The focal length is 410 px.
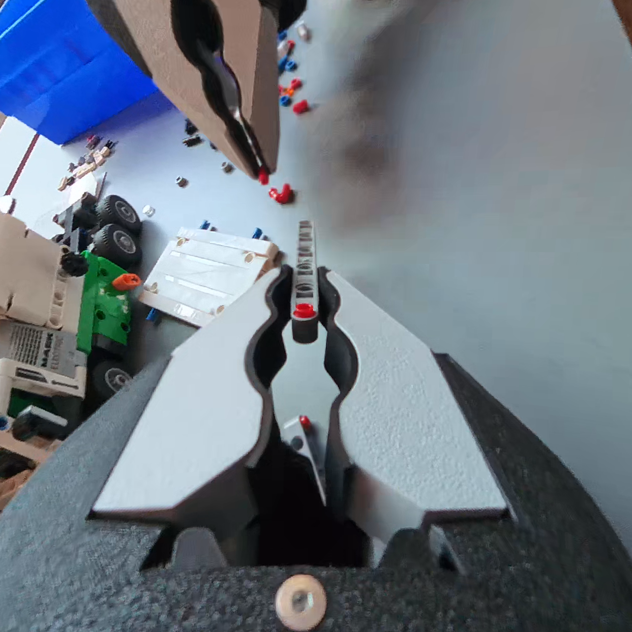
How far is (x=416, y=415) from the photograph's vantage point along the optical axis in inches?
3.19

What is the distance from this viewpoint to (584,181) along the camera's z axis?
0.158m

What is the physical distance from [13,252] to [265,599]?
21.1cm

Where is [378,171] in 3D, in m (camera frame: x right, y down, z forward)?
(0.032, -0.075, 0.213)

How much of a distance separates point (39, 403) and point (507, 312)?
0.199m

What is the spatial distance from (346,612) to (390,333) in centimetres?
6.5

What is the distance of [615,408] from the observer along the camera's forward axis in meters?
0.124

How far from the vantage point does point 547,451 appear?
7.4 centimetres

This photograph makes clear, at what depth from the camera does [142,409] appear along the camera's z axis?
0.081 metres

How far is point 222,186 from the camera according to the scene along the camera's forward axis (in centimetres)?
27.7

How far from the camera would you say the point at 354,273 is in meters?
0.192

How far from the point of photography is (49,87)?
398 mm

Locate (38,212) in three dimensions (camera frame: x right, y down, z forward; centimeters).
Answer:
(-29.0, -10.8, 42.2)

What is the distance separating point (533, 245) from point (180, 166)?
0.861ft

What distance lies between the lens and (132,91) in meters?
0.404

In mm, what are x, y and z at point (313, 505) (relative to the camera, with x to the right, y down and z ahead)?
(-1, 70, 150)
